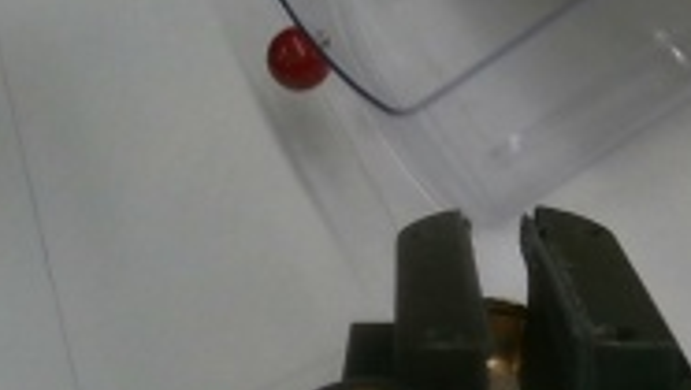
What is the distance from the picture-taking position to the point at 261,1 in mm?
279

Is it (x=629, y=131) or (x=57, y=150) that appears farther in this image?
(x=57, y=150)

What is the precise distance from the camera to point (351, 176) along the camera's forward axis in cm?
22.9

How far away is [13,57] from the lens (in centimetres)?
29.2

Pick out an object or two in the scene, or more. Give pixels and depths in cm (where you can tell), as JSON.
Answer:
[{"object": "clear lid", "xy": [514, 27]}, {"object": "lid knob", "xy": [295, 61], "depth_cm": 21.3}]

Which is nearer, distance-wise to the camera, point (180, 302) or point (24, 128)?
point (180, 302)

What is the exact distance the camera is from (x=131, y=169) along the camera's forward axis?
0.250m

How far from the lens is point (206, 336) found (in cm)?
21.2

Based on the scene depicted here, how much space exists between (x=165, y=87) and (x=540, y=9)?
0.121 m

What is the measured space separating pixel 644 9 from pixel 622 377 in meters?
0.109

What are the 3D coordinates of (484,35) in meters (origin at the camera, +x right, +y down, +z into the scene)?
(0.043, -0.048, 0.245)

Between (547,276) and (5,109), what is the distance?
9.21 inches

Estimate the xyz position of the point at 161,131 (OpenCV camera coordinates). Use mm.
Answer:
(-55, -19, 256)

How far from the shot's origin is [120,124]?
0.859 feet

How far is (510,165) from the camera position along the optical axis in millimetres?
216

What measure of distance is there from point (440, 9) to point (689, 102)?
8.3cm

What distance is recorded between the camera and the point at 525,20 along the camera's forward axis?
9.63 inches

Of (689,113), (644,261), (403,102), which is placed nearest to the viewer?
(644,261)
